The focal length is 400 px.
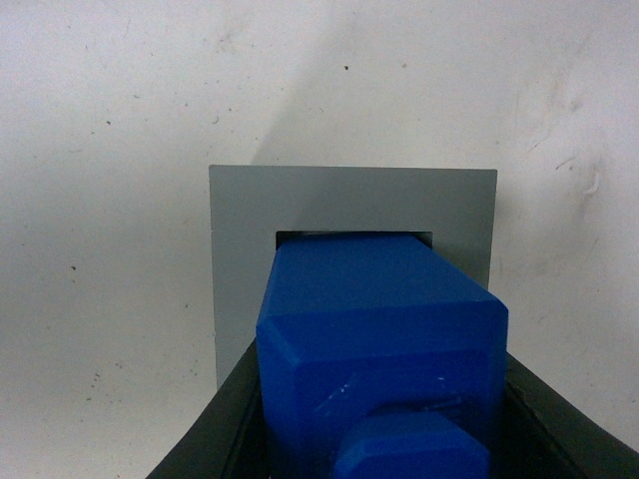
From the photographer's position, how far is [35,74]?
0.182 m

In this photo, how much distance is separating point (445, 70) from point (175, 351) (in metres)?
0.197

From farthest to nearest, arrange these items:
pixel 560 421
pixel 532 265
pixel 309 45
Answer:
pixel 532 265 > pixel 309 45 > pixel 560 421

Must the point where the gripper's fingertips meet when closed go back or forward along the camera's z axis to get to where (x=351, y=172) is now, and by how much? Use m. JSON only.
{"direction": "forward", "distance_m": 0.024}

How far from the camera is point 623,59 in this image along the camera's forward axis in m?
0.200

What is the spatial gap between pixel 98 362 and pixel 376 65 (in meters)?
0.205

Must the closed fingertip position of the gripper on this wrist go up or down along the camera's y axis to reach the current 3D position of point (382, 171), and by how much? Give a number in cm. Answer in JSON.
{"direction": "up", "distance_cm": 4.5}

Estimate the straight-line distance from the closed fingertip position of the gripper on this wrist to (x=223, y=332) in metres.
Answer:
0.051

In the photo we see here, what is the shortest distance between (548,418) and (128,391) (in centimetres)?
20.3

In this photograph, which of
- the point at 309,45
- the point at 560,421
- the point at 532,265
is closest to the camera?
the point at 560,421

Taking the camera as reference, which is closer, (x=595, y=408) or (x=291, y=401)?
(x=291, y=401)

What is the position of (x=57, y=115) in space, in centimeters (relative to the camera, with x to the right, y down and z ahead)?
(-12.3, -6.1, 18.5)

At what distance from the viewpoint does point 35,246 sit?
0.193 metres

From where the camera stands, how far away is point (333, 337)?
6.8 cm

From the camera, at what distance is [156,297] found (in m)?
0.201

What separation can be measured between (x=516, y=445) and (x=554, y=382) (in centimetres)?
18.9

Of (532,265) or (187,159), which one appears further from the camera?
(532,265)

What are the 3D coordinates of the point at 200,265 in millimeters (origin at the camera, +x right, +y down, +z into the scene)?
(-60, 11, 201)

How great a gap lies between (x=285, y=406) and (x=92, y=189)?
0.558 feet

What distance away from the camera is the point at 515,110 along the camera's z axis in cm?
19.8

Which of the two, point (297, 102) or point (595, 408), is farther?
point (595, 408)

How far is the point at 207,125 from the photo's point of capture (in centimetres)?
19.1

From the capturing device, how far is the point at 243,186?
124 millimetres

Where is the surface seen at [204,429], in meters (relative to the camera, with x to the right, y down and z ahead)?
(-0.019, 0.031, 0.066)

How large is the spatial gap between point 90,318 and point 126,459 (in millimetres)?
80

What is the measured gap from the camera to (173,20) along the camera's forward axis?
18.2 centimetres

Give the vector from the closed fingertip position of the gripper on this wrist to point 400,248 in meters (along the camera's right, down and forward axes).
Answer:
(0.014, -0.021, 0.008)
